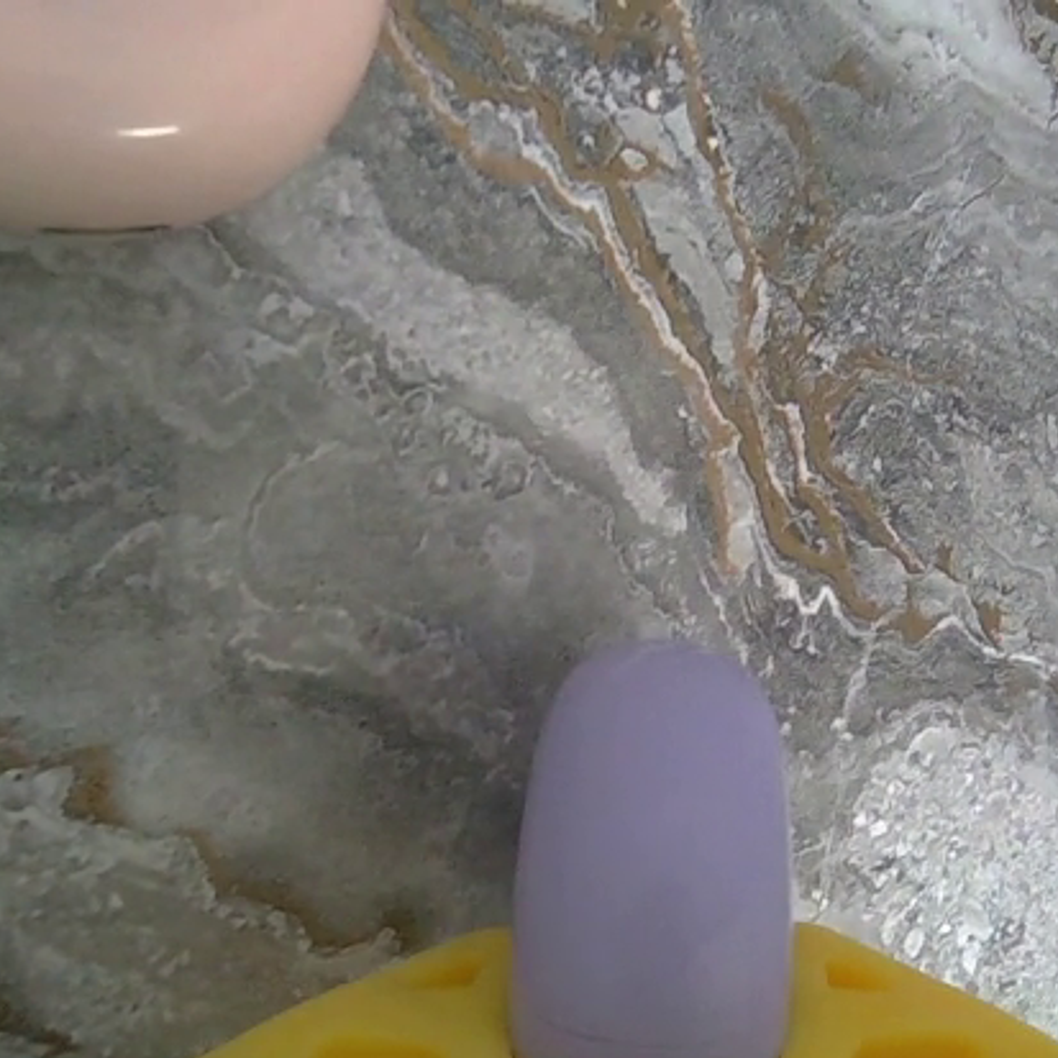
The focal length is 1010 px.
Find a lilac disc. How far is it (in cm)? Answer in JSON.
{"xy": [651, 846], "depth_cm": 6.6}
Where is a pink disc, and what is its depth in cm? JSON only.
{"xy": [78, 90], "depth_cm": 6.4}
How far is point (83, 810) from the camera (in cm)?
8.4
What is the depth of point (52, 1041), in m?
0.084
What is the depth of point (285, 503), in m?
0.091
